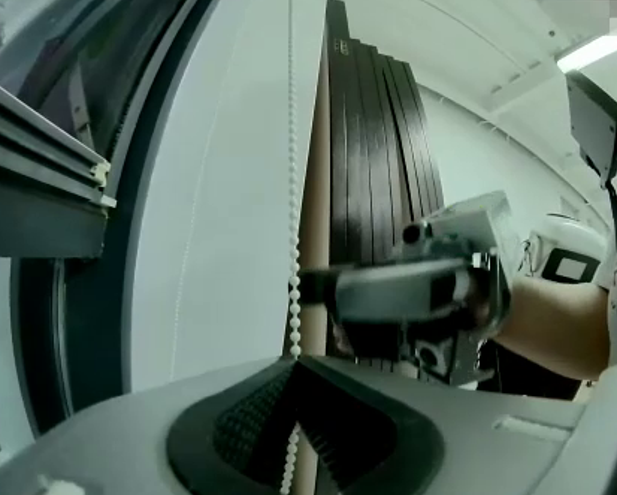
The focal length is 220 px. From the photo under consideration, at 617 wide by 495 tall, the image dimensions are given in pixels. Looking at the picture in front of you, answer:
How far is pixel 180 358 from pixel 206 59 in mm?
522

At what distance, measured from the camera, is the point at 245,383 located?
77 mm

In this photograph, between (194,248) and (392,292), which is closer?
(392,292)

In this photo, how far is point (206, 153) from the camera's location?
1.040 feet

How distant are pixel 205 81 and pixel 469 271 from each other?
1.511 feet

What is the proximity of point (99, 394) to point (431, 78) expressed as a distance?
2.672 meters

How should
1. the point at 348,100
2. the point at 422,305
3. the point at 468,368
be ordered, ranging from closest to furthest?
the point at 422,305, the point at 468,368, the point at 348,100

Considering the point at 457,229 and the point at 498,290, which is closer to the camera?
the point at 498,290

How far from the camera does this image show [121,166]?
243mm

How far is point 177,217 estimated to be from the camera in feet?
0.990

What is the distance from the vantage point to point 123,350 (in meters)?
0.252

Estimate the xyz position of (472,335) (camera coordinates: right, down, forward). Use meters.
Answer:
(0.124, 0.065, 0.144)

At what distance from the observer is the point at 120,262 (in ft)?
0.838

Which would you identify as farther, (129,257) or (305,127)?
(305,127)

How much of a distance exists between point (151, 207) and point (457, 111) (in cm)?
264.8

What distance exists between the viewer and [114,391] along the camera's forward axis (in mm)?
241

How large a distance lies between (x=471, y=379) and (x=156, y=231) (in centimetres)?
41.3

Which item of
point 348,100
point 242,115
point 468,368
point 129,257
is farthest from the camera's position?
point 348,100

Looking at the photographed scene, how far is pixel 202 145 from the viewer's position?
31.6cm

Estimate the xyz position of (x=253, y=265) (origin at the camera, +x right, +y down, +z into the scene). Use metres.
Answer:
(-0.082, 0.027, 0.325)

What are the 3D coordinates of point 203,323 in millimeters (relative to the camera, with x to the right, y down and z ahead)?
(-153, 113, 301)

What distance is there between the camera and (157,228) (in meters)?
0.294

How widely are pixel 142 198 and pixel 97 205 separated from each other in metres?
0.067
